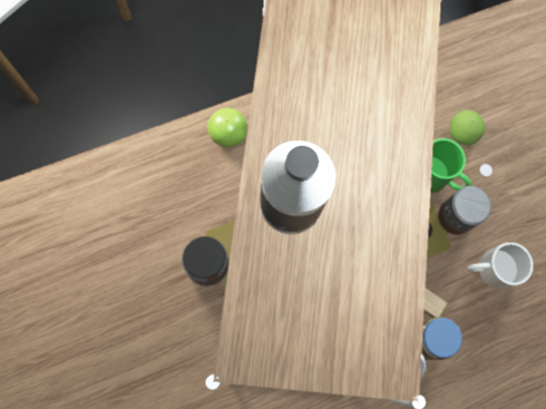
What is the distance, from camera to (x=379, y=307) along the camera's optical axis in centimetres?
73.0

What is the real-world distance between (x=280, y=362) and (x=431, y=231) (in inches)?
26.02

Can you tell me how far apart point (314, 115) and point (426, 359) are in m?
0.647

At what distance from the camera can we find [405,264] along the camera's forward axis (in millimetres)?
741

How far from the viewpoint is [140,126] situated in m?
2.059

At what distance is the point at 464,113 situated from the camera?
1325 mm

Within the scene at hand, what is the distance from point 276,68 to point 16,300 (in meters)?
0.747

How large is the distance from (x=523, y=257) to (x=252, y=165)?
2.395 ft

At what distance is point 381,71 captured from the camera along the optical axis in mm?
792

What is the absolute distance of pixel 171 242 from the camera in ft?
4.287

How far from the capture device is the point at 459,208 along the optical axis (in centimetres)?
122.5

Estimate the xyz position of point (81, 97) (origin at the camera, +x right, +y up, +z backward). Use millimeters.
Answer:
(-569, 321, -2073)

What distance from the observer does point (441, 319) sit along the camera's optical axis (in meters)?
1.169

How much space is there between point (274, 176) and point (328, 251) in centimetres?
15.3

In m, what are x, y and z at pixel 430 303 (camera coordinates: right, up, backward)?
(0.297, -0.187, -1.274)

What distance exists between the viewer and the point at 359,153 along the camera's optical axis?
0.768 metres

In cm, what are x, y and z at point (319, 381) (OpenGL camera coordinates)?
(4.8, -18.2, -71.1)
